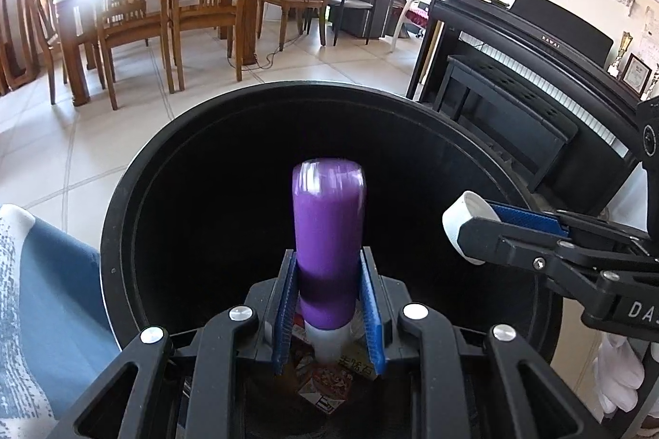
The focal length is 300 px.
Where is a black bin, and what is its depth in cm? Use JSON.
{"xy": [232, 188], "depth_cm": 22.4}
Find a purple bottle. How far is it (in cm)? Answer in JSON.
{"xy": [328, 188], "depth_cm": 10.2}
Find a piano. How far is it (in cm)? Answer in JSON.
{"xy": [532, 39], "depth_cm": 104.0}
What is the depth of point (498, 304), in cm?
17.2
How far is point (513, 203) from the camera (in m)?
0.20
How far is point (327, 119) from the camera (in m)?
0.26
